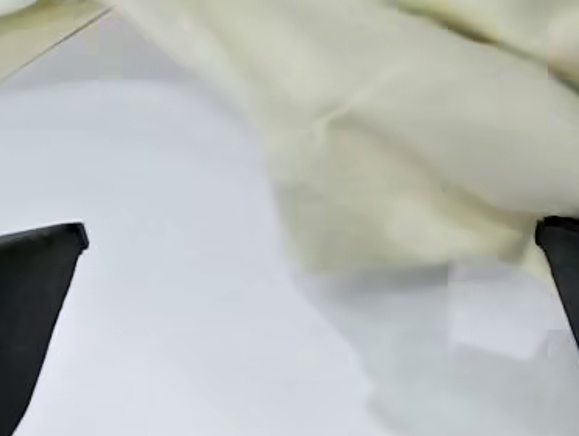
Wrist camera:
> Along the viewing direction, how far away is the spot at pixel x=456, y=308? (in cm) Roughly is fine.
11 cm
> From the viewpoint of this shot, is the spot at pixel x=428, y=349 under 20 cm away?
yes
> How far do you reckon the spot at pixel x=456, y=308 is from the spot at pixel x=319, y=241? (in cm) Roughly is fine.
4 cm
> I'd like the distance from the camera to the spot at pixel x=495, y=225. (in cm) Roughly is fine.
9 cm
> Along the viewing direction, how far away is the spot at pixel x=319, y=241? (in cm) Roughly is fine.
11 cm
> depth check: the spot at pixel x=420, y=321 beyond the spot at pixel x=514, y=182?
yes
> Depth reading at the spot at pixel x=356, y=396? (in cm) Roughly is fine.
12 cm
